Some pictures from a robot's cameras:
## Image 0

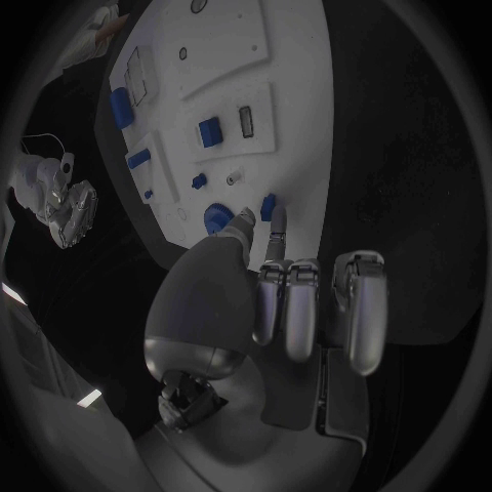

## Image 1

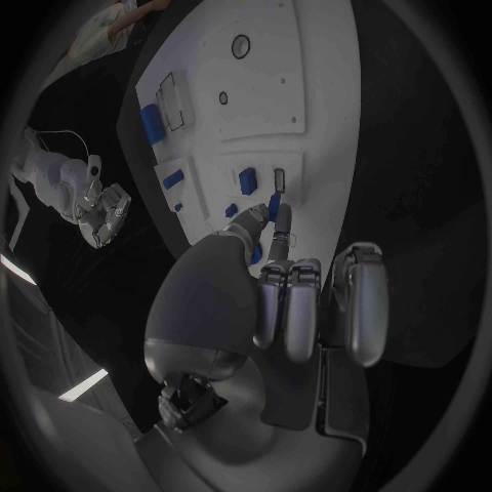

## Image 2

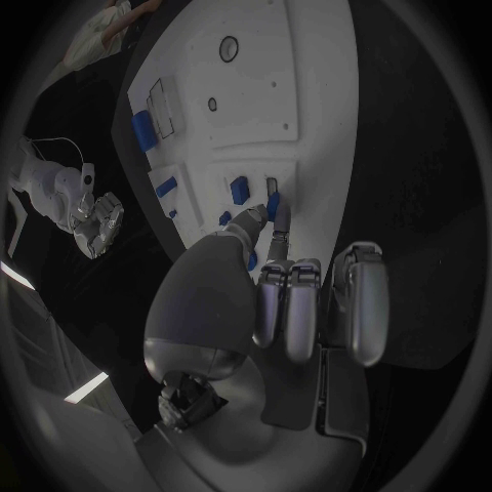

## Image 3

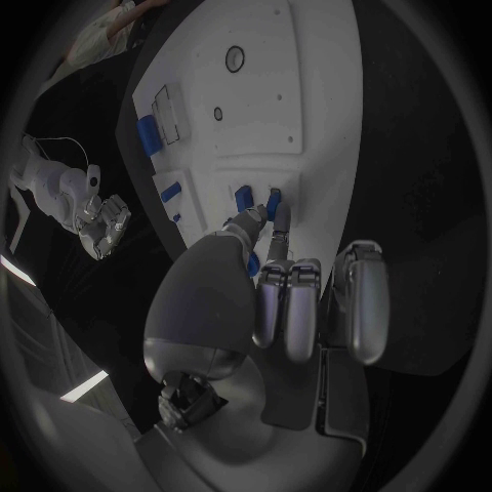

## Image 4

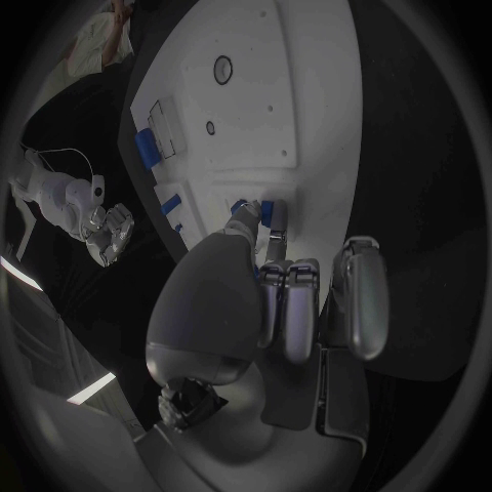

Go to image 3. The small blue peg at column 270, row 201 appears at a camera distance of 14 centimeters.
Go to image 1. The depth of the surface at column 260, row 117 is 12 centimeters.
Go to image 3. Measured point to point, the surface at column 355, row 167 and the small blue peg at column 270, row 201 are 8 centimeters apart.
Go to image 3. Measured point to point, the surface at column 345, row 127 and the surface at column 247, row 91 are 9 centimeters apart.
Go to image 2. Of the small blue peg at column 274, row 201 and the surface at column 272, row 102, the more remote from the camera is the small blue peg at column 274, row 201.
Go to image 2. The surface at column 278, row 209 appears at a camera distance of 14 centimeters.
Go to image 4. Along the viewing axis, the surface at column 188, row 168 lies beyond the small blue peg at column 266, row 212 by 6 centimeters.
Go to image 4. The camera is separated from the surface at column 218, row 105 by 10 centimeters.
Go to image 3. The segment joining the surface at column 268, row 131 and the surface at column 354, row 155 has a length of 8 centimeters.
